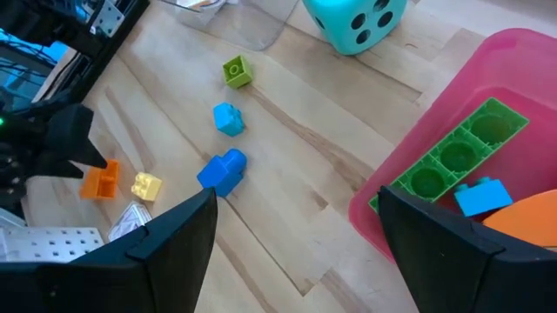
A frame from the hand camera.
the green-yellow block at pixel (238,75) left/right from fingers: Left: 0.060 metres
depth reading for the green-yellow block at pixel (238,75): 0.364 metres
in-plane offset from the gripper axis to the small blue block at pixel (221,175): Left: 0.075 metres, then down: 0.081 metres
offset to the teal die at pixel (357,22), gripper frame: Right: 0.066 metres, then up: 0.080 metres, then forward: 0.203 metres
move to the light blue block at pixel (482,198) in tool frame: Right: 0.142 metres, then down: 0.048 metres, then forward: 0.088 metres
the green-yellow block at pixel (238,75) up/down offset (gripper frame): Up: 0.024 metres
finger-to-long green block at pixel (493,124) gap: 0.200 metres
